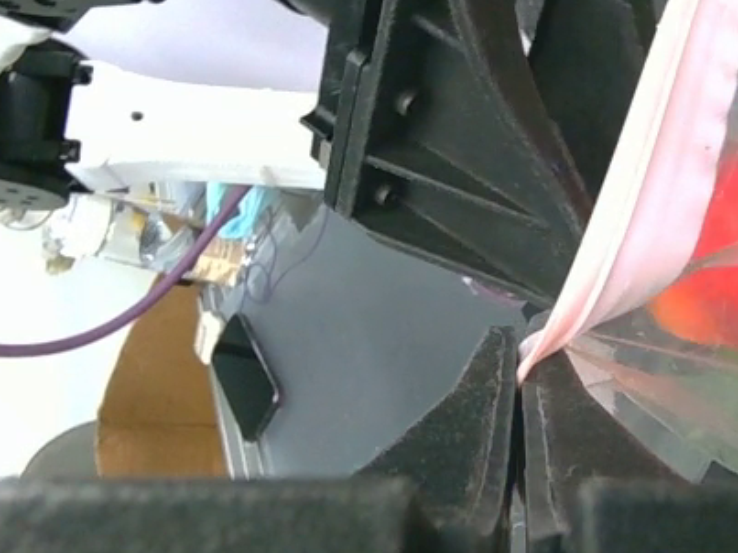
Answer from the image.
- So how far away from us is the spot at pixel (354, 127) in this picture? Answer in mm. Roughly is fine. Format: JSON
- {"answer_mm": 202}
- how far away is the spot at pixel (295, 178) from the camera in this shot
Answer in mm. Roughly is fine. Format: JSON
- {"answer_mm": 493}
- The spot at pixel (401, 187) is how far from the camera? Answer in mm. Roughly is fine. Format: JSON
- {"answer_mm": 217}
